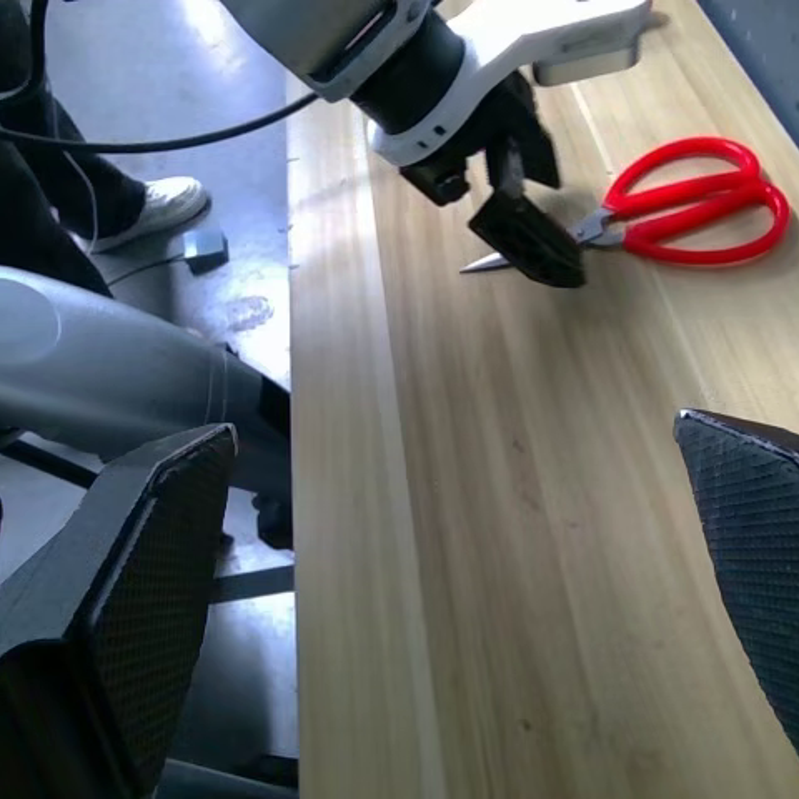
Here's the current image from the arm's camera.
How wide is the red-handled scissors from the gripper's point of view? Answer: 0.086 metres
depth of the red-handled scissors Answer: 0.336 metres
